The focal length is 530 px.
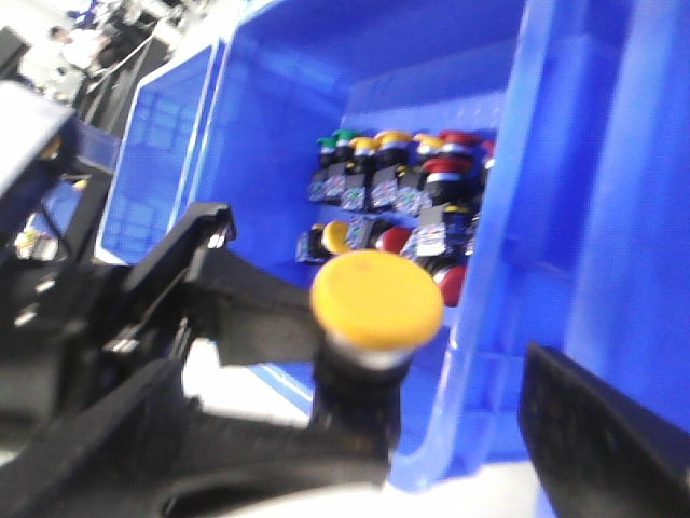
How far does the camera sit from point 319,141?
0.595m

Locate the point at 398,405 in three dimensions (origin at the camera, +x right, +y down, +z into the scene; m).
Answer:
(0.014, 0.046, 0.154)

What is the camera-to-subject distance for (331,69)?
60.0 cm

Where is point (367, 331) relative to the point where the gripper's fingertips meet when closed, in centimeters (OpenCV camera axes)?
(0.4, -1.1, 1.6)

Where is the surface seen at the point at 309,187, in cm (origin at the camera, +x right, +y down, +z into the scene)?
(-4.5, -6.9, 60.4)

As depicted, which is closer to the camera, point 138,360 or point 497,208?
point 138,360

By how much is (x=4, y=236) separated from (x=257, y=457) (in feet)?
0.343

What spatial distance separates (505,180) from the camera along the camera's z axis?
0.219 m

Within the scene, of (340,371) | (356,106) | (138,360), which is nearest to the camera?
(340,371)

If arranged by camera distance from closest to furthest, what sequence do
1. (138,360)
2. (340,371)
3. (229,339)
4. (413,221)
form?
(340,371)
(138,360)
(229,339)
(413,221)

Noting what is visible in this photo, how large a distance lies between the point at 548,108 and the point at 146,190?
0.808 metres

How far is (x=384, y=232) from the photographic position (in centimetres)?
48.7

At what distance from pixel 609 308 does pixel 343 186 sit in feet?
1.266

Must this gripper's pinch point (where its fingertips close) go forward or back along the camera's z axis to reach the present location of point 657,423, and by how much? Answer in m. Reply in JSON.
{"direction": "back", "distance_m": 0.035}

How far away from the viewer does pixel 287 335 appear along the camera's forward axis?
18.8 centimetres

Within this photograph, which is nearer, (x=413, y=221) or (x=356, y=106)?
(x=413, y=221)

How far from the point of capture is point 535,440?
11.0 cm

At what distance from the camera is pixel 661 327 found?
0.187 m

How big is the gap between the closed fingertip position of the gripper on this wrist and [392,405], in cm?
3.9

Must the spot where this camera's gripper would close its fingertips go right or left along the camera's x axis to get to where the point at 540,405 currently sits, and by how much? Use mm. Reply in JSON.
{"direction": "right", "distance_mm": 38}

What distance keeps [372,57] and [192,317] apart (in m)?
0.431

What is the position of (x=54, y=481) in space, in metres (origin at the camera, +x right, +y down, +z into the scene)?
(-0.039, 0.031, 0.071)

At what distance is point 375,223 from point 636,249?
323 mm

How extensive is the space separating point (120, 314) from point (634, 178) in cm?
17.9

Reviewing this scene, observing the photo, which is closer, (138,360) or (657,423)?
(657,423)

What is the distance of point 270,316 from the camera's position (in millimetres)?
182

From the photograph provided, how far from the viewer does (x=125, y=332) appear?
0.170m
